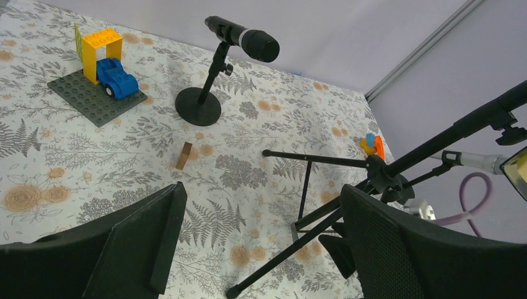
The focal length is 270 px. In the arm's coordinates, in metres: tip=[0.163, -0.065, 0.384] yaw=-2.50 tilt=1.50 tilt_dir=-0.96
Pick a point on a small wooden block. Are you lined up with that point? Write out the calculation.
Small wooden block: pixel (187, 146)
Spot straight below the gripper: (156, 285)
Gap right in the picture ≈ -0.006 m, after correcting for the viewing angle (in raw pixels, the point is right of the landing spot)
Gap up in the picture ≈ 0.236 m
Picture right, in the arm's axes = (cos(yaw), sin(yaw)) = (cos(-2.50), sin(-2.50)) = (-0.801, -0.598)
Picture up, in the arm's axes = (-sin(yaw), cos(yaw)) = (0.598, -0.801)
Move = gap right · picture right + gap up · picture up = -0.006 · (-0.801, -0.598) + 0.236 · (0.598, -0.801) = (0.146, -0.185) m
Goal = tip + move = (0.163, -0.065) + (0.146, -0.185) = (0.309, -0.250) m
Length of the move = √(0.146² + (-0.185)²) = 0.236 m
Lined up (within 0.02 m)? 0.236 ≥ 0.02, so no
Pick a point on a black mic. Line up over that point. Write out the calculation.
Black mic: pixel (258, 45)
Spot straight below the gripper: (156, 285)
Gap right in the picture ≈ 0.040 m
Gap up in the picture ≈ 0.299 m
Picture right, in the arm's axes = (cos(yaw), sin(yaw)) = (cos(-2.50), sin(-2.50)) = (-0.801, -0.598)
Picture up, in the arm's axes = (-sin(yaw), cos(yaw)) = (0.598, -0.801)
Move = gap right · picture right + gap up · picture up = 0.040 · (-0.801, -0.598) + 0.299 · (0.598, -0.801) = (0.147, -0.263) m
Goal = tip + move = (0.163, -0.065) + (0.147, -0.263) = (0.310, -0.328) m
Length of the move = √(0.147² + (-0.263)²) = 0.301 m
Lined up before the move (within 0.02 m)? 0.301 ≥ 0.02, so no
